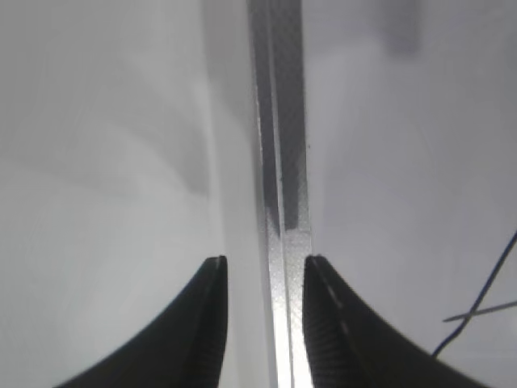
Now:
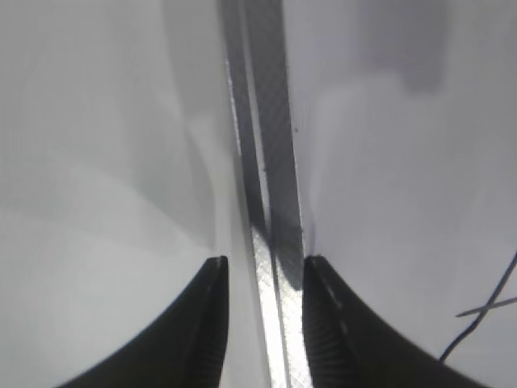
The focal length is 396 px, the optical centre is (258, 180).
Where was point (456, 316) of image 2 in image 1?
[443, 321]
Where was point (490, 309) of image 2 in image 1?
[473, 316]
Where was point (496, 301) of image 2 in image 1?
[478, 308]
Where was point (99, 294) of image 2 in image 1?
[125, 284]
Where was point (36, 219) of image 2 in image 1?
[76, 213]
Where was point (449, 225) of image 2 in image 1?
[438, 238]
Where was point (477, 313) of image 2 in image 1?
[462, 319]
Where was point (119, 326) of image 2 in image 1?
[139, 315]
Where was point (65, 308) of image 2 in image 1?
[93, 296]
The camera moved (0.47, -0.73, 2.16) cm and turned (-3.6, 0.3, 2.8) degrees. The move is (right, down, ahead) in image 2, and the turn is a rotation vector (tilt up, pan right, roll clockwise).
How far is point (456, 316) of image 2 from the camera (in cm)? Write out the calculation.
Match in image 1: (443, 321)
Lens distortion: small
With the camera's turn undone = (443, 321) rotated by (3.6, -0.3, -2.8) degrees = (443, 284)
Shift in y = 284 − 316 = -32 px
Pixels from centre = 284 − 180 = 104 px
Depth = (focal length × move down − pixels from centre × move ahead) / shift = (396 × (-0.73) − 104 × 2.16) / (-32) = (-289.08 − 224.64) / (-32) = -513.72 / (-32) = 16.1 cm
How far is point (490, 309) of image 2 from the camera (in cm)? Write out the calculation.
Match in image 1: (473, 316)
Lens distortion: small
With the camera's turn undone = (473, 316) rotated by (3.6, -0.3, -2.8) degrees = (472, 278)
Shift in y = 278 − 309 = -31 px
Pixels from centre = 278 − 180 = 98 px
Depth = (focal length × move down − pixels from centre × move ahead) / shift = (396 × (-0.73) − 98 × 2.16) / (-31) = (-289.08 − 211.68) / (-31) = -500.76 / (-31) = 16.2 cm
